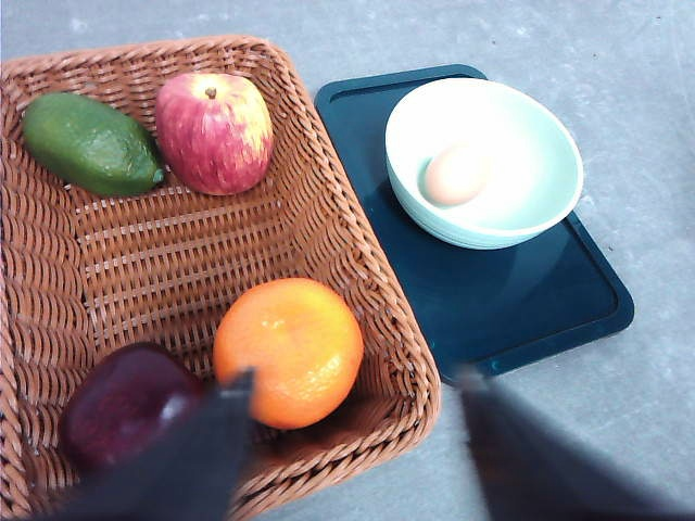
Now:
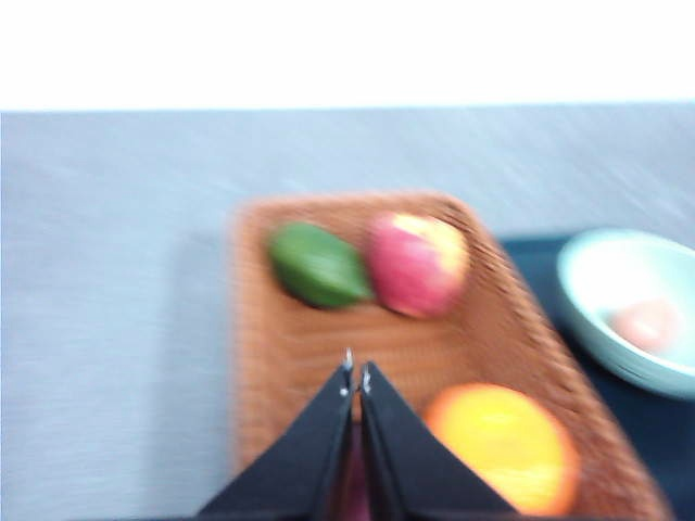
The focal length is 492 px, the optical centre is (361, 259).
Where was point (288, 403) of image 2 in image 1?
[75, 316]
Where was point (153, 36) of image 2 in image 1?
out of view
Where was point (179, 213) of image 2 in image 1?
out of view
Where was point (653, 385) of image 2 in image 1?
[460, 247]
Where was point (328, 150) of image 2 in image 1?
out of view
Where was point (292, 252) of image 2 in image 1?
[53, 136]
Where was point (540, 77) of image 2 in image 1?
out of view
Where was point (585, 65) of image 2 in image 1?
out of view
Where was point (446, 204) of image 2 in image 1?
[255, 55]
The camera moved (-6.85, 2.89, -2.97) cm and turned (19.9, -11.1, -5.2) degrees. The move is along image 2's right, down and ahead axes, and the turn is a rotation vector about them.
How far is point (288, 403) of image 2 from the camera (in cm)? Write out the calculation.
Same point in image 1: (75, 316)
Lens distortion: small
Corrected for the turn = (75, 316) rotated by (-19.9, 11.1, 5.2) degrees = (160, 467)
Disparity in x = 160 − 288 = -128 px
Pixels from centre = 160 − 361 = -201 px
Depth = (focal length × move right − pixels from centre × move ahead) ÷ disparity = (492 × (-6.85) − (-201) × (-2.97)) ÷ (-128) = (-3370.2 − 596.97) ÷ (-128) = -3967.17 ÷ (-128) = 31.0 cm
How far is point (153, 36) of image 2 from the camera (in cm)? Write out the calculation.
Same point in image 1: out of view, so can't triangulate
Depth ≈ 60.3 cm
